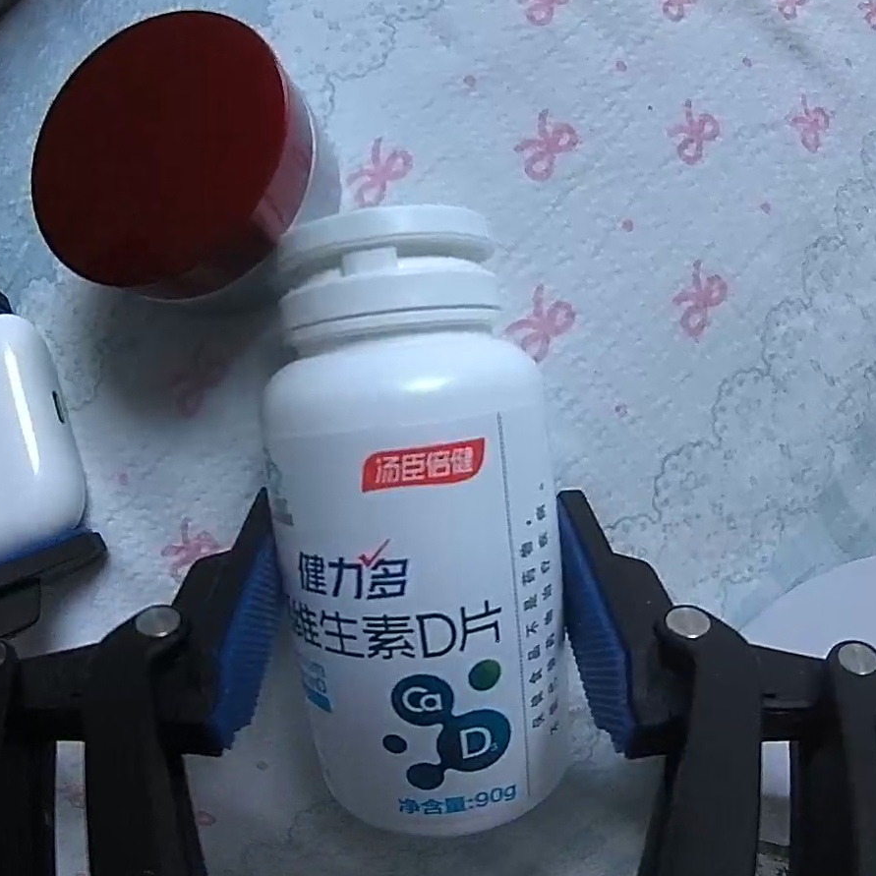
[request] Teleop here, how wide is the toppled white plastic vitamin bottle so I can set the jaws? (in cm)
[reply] 4.2
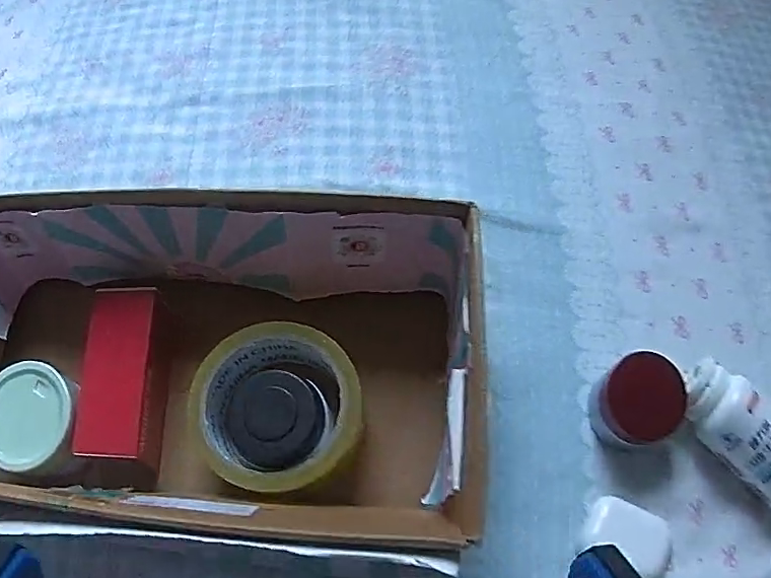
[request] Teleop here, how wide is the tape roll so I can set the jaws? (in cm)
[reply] 9.1
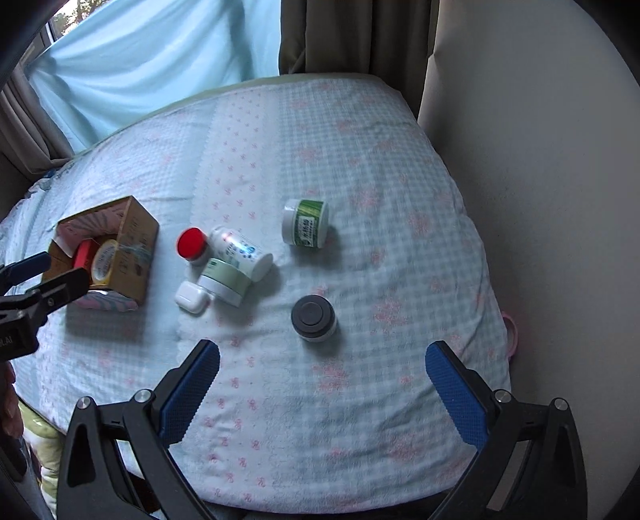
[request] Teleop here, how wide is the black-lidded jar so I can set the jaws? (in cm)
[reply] 5.2
